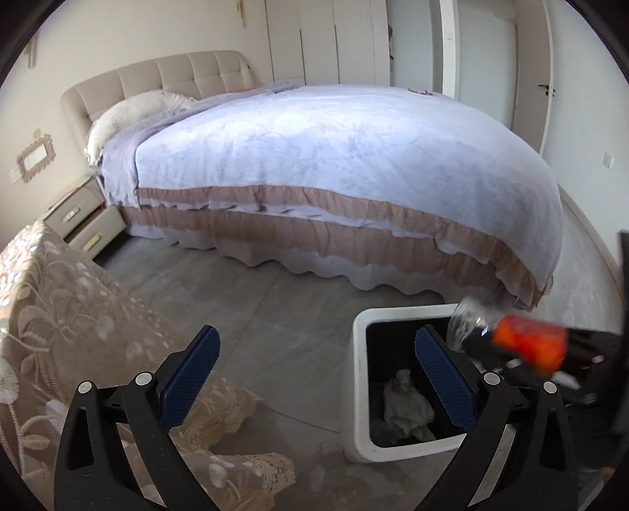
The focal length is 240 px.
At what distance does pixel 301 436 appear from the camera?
0.428 metres

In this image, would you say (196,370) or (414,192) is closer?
(196,370)

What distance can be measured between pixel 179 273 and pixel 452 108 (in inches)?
46.40

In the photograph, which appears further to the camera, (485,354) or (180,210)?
(180,210)

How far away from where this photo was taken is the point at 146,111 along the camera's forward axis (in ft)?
3.114

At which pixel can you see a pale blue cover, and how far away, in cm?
(334, 157), 44.9 cm

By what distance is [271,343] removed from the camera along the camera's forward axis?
23.82 inches

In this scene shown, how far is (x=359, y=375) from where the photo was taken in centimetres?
25.7

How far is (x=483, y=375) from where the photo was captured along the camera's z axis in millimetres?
63

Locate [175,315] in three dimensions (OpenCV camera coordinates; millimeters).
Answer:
(-456, 170, 683)

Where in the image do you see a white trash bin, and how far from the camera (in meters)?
(360,393), 0.241 meters

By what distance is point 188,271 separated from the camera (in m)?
0.829

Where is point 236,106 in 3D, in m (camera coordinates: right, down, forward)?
(-0.312, -0.616, 0.769)

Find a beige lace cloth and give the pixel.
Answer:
[59,314]

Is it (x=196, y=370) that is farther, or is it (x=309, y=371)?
(x=309, y=371)

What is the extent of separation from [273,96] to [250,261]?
2.872ft

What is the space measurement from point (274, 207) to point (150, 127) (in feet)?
2.548

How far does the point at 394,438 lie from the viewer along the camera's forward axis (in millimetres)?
354

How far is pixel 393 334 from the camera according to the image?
335 millimetres

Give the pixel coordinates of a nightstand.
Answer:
(79, 224)

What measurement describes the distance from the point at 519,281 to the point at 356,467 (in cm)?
52.1
